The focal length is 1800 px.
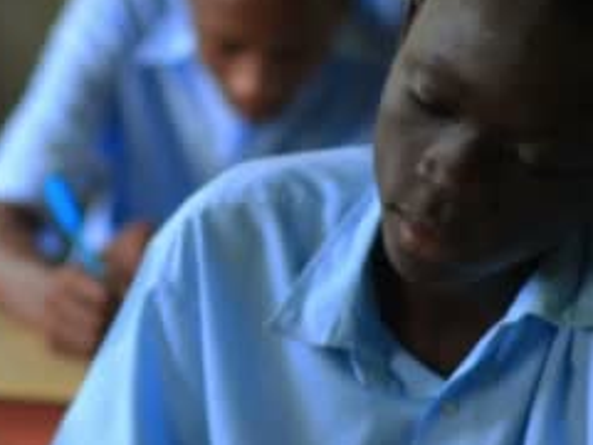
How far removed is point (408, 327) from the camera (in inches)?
48.1

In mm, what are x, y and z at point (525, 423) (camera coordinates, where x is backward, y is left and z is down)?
(-1182, -147, 130)

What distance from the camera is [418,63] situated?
3.71 feet

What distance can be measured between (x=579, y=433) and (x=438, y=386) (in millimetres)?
94

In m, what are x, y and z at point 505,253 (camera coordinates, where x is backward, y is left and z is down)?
(-1.14, -0.13, 0.02)

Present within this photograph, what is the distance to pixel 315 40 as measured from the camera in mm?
2105

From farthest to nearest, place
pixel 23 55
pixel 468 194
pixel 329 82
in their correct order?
1. pixel 23 55
2. pixel 329 82
3. pixel 468 194

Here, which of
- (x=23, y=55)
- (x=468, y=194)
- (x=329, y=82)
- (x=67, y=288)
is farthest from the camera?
(x=23, y=55)

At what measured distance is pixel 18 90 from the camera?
15.9 ft

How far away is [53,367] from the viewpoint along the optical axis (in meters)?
1.71

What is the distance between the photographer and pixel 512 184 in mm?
1100

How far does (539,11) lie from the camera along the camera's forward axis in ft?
3.57

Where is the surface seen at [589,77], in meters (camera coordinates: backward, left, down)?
(-1.09, -0.17, -0.09)

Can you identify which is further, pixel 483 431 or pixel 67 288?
pixel 67 288

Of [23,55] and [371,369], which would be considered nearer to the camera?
[371,369]

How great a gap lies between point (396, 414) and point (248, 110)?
0.97m

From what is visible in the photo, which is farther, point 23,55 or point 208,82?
point 23,55

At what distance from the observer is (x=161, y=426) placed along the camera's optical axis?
121cm

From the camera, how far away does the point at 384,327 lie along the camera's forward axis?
1211 mm

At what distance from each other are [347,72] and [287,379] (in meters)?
1.05

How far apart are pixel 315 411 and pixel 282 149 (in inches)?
38.7

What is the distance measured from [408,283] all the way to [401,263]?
62mm

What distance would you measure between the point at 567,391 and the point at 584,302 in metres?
0.06
